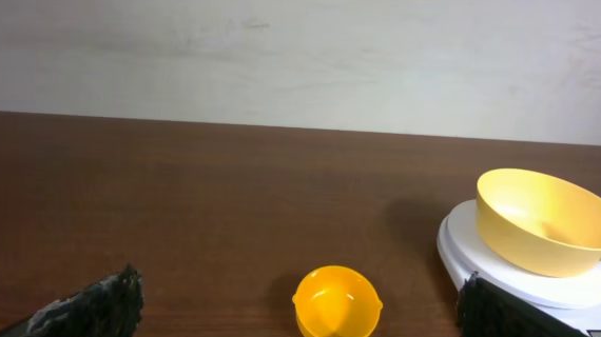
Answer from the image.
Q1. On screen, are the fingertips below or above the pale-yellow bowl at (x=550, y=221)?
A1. In the photo, the fingertips are below the pale-yellow bowl at (x=550, y=221).

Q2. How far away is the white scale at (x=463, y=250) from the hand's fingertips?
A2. 27.1 centimetres away.

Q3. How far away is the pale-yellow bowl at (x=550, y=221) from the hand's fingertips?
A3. 35.1 centimetres away.

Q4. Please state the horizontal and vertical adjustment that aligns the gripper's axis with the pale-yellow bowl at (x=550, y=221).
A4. The alignment correction needed for the pale-yellow bowl at (x=550, y=221) in the gripper's own frame is 24.8 centimetres to the right and 12.4 centimetres down.

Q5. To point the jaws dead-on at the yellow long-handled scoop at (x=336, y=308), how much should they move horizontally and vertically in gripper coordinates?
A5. You'd move 2.6 centimetres to the right and 15.2 centimetres down.

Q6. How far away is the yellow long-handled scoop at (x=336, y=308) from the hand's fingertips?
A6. 20.3 centimetres away.

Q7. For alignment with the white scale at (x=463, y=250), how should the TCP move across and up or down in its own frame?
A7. To line the gripper up with the white scale at (x=463, y=250) in its own frame, it should move 14.7 centimetres to the right and 13.4 centimetres down.

